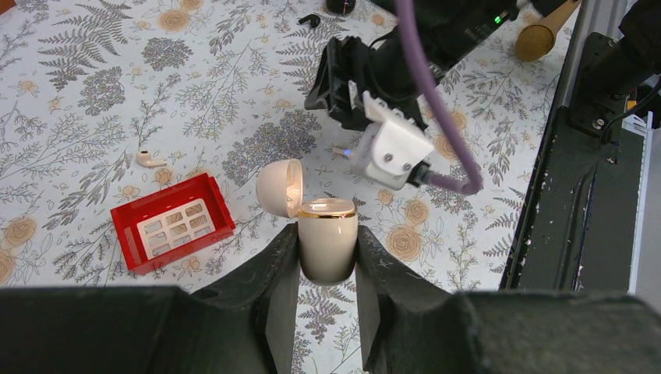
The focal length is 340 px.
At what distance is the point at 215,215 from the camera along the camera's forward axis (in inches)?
13.95

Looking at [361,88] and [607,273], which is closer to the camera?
[361,88]

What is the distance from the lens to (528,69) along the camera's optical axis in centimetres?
49.5

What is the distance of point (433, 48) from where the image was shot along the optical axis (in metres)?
0.26

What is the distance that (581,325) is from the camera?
0.03 m

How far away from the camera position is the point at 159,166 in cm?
37.5

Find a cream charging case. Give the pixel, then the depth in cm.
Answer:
[327,248], 11.8 cm

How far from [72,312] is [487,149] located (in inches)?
18.28

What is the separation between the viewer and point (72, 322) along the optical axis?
0.03m

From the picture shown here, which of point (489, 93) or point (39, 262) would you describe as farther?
point (489, 93)

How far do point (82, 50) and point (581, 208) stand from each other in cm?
66.0

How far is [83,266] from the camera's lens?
12.90 inches

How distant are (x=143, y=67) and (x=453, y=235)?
435mm

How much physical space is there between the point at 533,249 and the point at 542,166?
117 millimetres

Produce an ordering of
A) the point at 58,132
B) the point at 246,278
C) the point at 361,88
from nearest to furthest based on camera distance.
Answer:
the point at 246,278, the point at 361,88, the point at 58,132

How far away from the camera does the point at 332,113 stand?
0.28 meters

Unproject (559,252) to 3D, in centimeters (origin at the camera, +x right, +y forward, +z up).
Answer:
(26.4, 38.6, -7.2)

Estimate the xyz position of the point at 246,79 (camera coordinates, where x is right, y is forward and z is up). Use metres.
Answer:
(-0.111, 0.434, 0.144)
